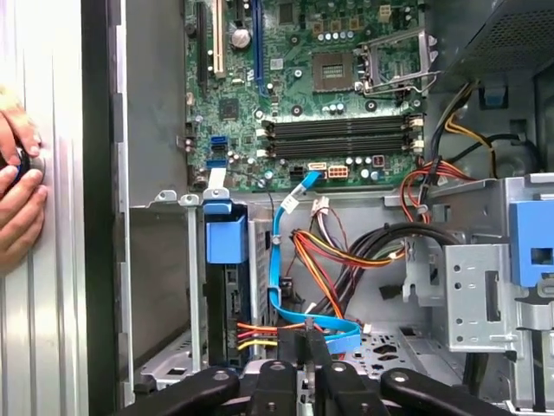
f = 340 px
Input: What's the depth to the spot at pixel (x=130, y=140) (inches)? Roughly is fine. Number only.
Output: 11
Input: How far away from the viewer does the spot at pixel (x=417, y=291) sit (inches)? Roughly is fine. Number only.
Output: 12
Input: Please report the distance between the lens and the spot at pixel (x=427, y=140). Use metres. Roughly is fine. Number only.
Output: 0.34
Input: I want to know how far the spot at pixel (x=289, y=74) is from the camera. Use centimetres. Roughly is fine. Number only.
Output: 36
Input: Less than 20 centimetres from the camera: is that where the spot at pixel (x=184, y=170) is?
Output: no
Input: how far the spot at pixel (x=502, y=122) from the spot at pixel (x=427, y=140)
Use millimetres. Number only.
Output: 77
